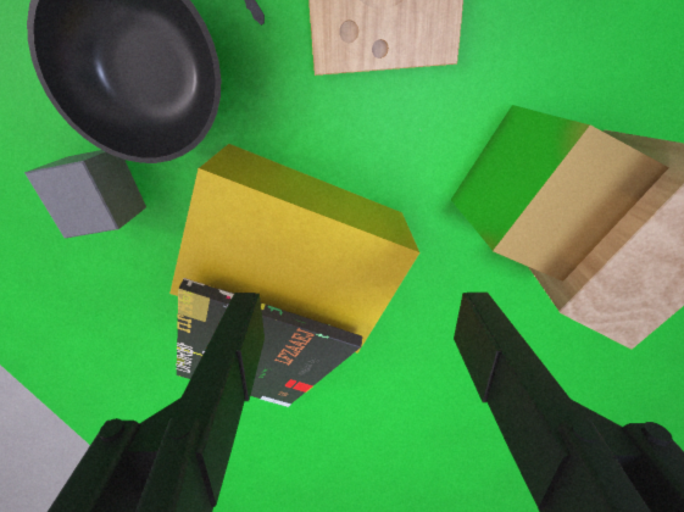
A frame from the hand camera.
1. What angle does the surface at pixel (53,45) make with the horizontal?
Around 62°
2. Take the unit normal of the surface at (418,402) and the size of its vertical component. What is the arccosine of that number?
Around 0°
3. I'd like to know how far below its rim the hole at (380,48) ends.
Around 0.2 inches
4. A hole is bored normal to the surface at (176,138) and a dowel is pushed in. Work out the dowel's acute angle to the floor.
Around 35°
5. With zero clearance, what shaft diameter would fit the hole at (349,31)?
Around 0.4 inches
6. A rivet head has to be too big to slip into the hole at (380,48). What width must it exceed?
Around 0.4 inches
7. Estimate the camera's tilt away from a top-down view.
Around 30°
